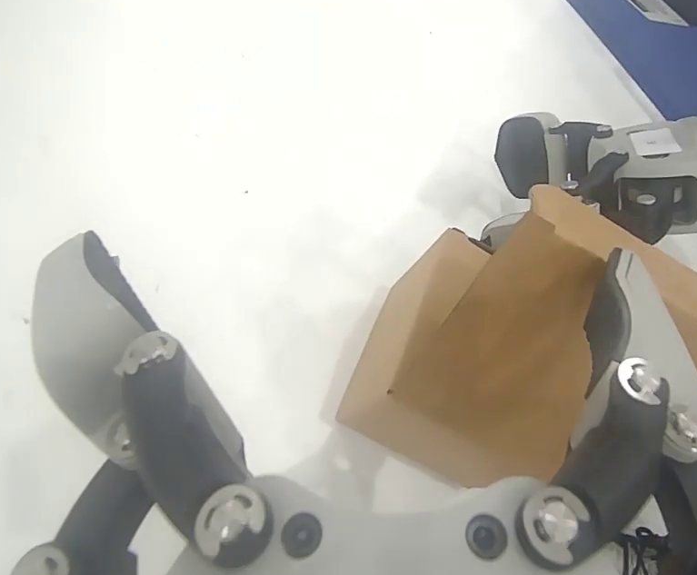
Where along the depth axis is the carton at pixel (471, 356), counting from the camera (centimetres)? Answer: I'd say 15.0 centimetres.
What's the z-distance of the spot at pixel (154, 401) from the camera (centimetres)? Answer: Its depth is about 7.8 centimetres.
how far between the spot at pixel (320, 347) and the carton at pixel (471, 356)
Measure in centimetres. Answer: Close to 10.6 centimetres.
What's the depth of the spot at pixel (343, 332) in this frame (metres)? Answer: The spot at pixel (343, 332) sits about 0.245 metres away.
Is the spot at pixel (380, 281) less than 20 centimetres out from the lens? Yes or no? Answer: no
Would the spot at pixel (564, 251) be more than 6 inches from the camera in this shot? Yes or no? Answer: no
